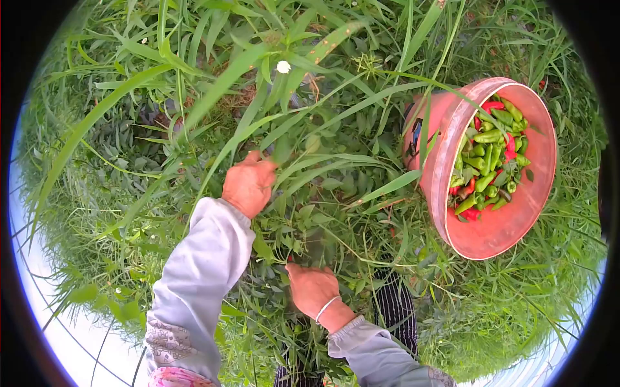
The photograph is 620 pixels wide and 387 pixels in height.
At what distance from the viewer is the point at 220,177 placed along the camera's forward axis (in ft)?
1.06

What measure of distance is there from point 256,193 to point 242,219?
0.04m

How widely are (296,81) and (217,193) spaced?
0.23 metres

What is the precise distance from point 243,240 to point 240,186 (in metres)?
0.07

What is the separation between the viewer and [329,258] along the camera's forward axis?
41.1 centimetres

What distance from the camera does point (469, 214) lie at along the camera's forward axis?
328mm

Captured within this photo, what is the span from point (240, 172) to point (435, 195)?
0.28m

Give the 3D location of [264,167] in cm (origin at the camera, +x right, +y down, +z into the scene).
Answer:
(-6.9, -3.9, 27.8)

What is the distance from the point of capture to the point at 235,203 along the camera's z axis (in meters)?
0.26

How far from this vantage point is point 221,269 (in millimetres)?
239

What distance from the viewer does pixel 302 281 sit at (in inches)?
11.92

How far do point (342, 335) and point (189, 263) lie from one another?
0.24m

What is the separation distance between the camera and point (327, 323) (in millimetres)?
259

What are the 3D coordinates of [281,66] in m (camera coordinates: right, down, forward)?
(-0.021, -0.086, 0.112)

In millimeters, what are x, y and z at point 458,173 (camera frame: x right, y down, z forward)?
(285, -41, 307)

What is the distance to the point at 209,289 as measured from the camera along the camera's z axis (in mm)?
220

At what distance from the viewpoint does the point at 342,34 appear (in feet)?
0.38
